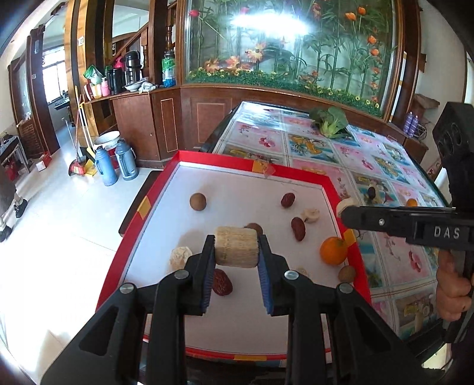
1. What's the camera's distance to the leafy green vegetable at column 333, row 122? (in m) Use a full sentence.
The distance between the lens and the leafy green vegetable at column 333, row 122 is 0.453 metres.
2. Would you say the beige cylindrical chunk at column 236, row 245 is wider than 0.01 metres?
Yep
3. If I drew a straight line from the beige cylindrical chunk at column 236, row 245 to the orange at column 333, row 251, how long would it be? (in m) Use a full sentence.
From the beige cylindrical chunk at column 236, row 245 to the orange at column 333, row 251 it is 0.130 metres.
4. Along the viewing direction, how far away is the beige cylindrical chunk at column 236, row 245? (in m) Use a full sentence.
The depth of the beige cylindrical chunk at column 236, row 245 is 0.105 metres.
